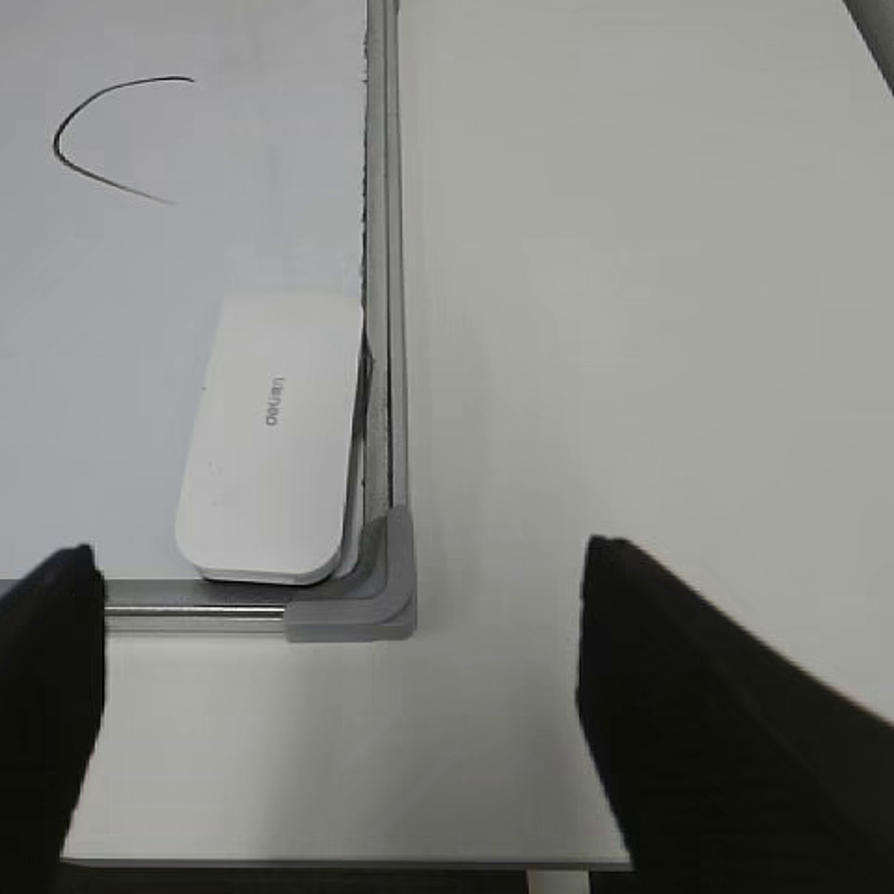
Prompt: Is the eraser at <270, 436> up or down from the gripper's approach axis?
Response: down

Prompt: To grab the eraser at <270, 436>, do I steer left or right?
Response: left

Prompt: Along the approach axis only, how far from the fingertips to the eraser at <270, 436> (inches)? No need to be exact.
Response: 8in

